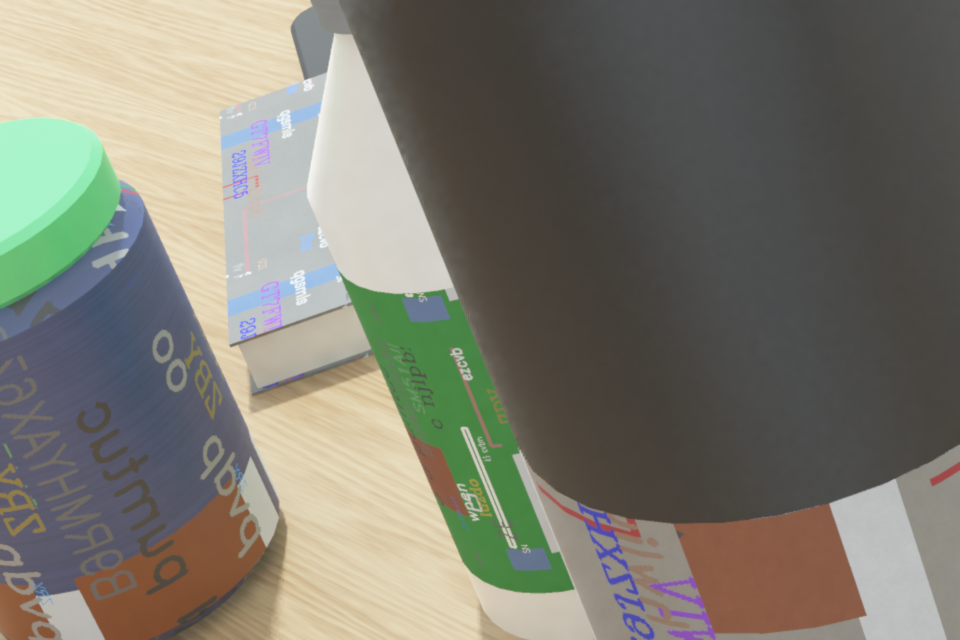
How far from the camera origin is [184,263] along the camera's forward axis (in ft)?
2.80

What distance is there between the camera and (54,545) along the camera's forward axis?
0.67 m

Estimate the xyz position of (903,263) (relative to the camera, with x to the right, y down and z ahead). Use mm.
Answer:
(56, -7, 370)

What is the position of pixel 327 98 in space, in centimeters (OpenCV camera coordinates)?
(-3.2, -4.7, 59.0)

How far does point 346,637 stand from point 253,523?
44 millimetres

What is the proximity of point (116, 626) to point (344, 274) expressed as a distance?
0.13m

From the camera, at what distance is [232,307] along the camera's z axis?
0.78 m

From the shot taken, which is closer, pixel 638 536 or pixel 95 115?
pixel 638 536

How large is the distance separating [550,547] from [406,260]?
0.260 ft

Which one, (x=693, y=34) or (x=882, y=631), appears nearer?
(x=693, y=34)

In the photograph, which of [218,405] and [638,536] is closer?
[638,536]

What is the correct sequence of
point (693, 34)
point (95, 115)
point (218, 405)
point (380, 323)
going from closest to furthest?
point (693, 34) → point (380, 323) → point (218, 405) → point (95, 115)

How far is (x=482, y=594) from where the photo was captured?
2.119 ft

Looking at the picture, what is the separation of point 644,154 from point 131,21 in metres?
0.69

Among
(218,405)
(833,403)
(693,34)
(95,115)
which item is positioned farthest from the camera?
(95,115)

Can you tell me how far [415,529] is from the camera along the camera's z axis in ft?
2.27

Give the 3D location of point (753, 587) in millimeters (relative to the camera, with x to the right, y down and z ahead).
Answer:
(38, 38, 394)

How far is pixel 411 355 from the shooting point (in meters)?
0.60

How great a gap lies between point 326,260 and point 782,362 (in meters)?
0.42

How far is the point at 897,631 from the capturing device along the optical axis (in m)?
0.40

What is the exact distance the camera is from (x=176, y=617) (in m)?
0.68

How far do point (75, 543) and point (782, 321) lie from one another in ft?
1.08

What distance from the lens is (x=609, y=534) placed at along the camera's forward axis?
0.40m
